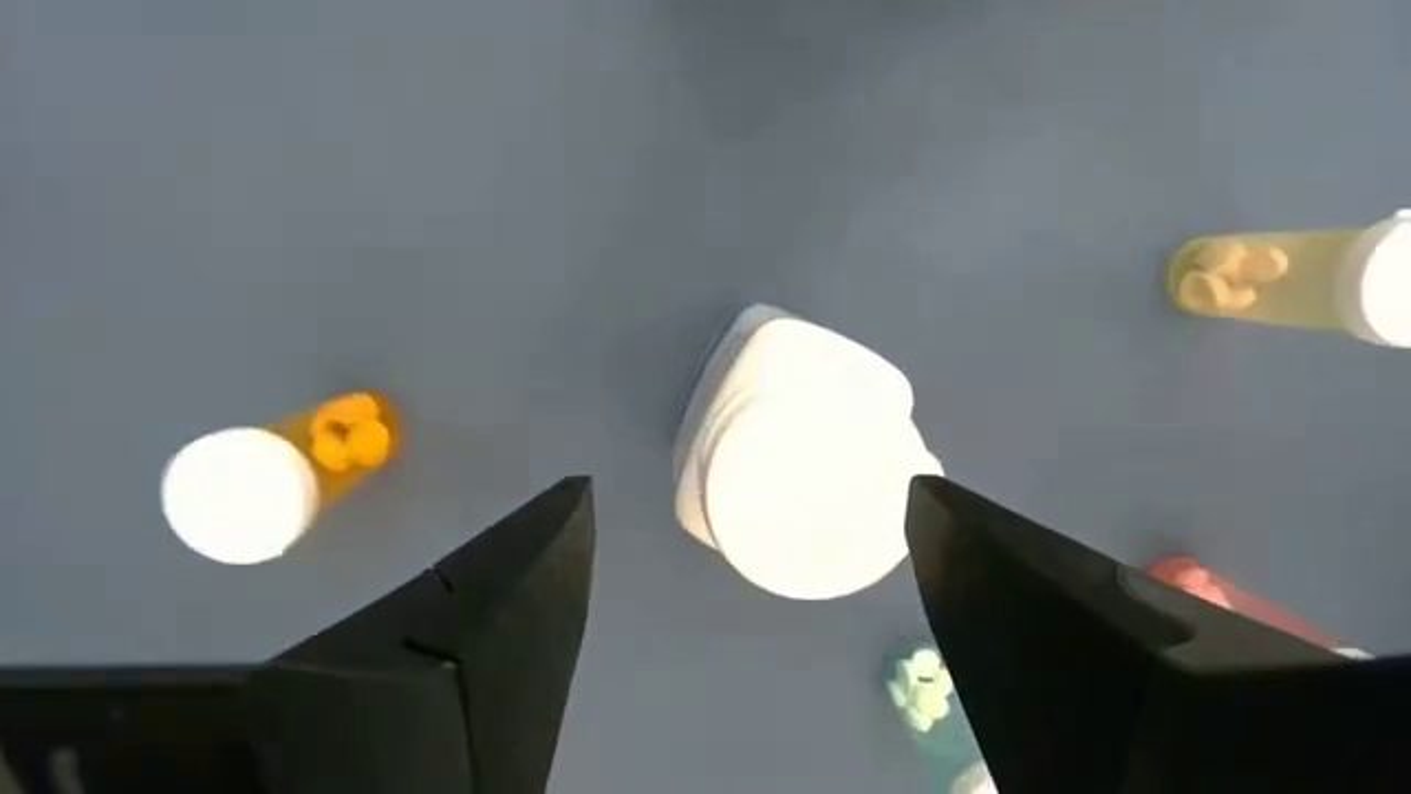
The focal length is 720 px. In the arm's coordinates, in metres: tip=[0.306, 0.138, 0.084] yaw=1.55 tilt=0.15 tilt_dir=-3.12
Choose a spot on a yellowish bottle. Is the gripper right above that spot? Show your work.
Yellowish bottle: at (1277, 279)
Where the gripper would land: (753, 500)
Gap right in the image: about 0.125 m
Gap up in the image: about 0.035 m
Image right, in the arm's axes = (cos(yaw), sin(yaw)) = (cos(1.55), sin(1.55)) = (0.021, 1.000)
Image up, in the arm's axes = (-sin(yaw), cos(yaw)) = (-1.000, 0.021)
Move = gap right * image right + gap up * image up = 0.125 * (0.021, 1.000) + 0.035 * (-1.000, 0.021) = (-0.032, 0.126) m
Target = tip + move = (0.306, 0.138) + (-0.032, 0.126) = (0.274, 0.264) m
Distance to move = sqrt((-0.032)^2 + 0.126^2) = 0.130 m
Lined up (within 0.02 m)? 0.130 >= 0.02, so no
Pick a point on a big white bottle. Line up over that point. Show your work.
Big white bottle: at (805, 451)
Where the gripper would land: (753, 500)
Gap right in the image: about 0.008 m
Gap up in the image: about 0.008 m
Image right, in the arm's axes = (cos(yaw), sin(yaw)) = (cos(1.55), sin(1.55)) = (0.021, 1.000)
Image up, in the arm's axes = (-sin(yaw), cos(yaw)) = (-1.000, 0.021)
Move = gap right * image right + gap up * image up = 0.008 * (0.021, 1.000) + 0.008 * (-1.000, 0.021) = (-0.008, 0.008) m
Target = tip + move = (0.306, 0.138) + (-0.008, 0.008) = (0.298, 0.146) m
Distance to move = sqrt((-0.008)^2 + 0.008^2) = 0.011 m
Lined up already (within 0.02 m)? 0.011 < 0.02, so yes
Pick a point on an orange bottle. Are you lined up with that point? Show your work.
Orange bottle: at (267, 477)
Where the gripper would land: (753, 500)
Gap right in the image: about -0.094 m
Gap up in the image: about -0.002 m
Image right, in the arm's axes = (cos(yaw), sin(yaw)) = (cos(1.55), sin(1.55)) = (0.021, 1.000)
Image up, in the arm's axes = (-sin(yaw), cos(yaw)) = (-1.000, 0.021)
Move = gap right * image right + gap up * image up = -0.094 * (0.021, 1.000) + (-0.002) * (-1.000, 0.021) = (0.000, -0.094) m
Target = tip + move = (0.306, 0.138) + (0.000, -0.094) = (0.306, 0.044) m
Distance to move = sqrt(0.000^2 + (-0.094)^2) = 0.094 m
Lined up (within 0.02 m)? 0.094 >= 0.02, so no
